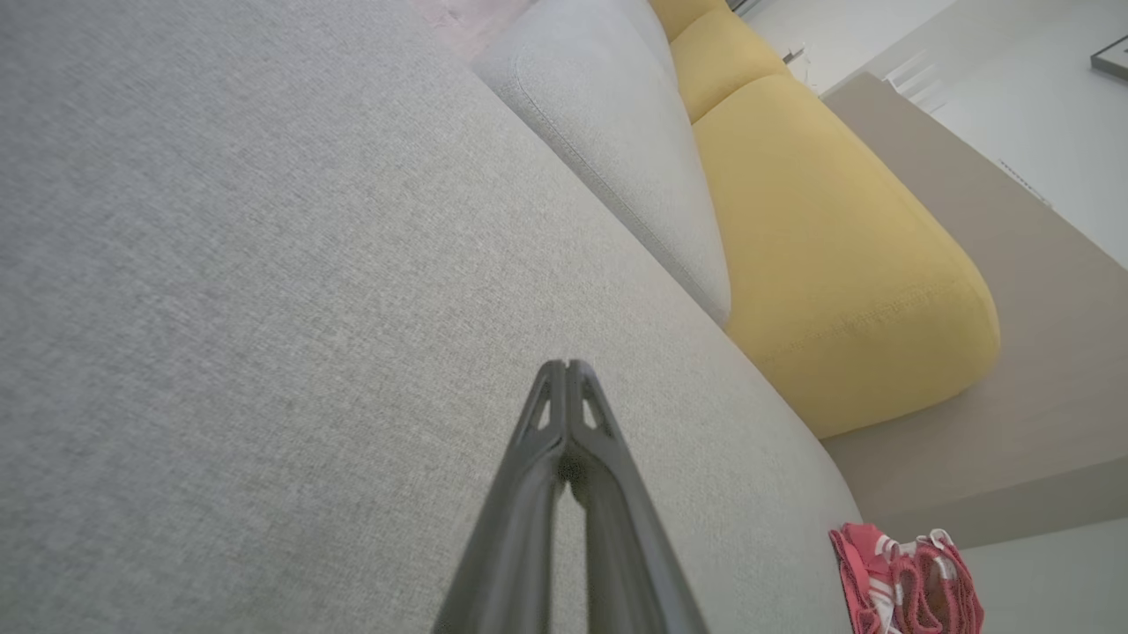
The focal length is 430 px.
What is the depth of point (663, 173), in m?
0.694
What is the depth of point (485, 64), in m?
0.571
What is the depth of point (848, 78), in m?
1.564
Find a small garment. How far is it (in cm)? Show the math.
Location: (908, 586)
Opposite edges: (841, 578), (971, 578)
Apparent size = 971 - 841 = 130 px
True size ≈ 11.4 cm
Depth = focal length × true size / apparent size = 430 × 11.4 / 130 = 37.7 cm
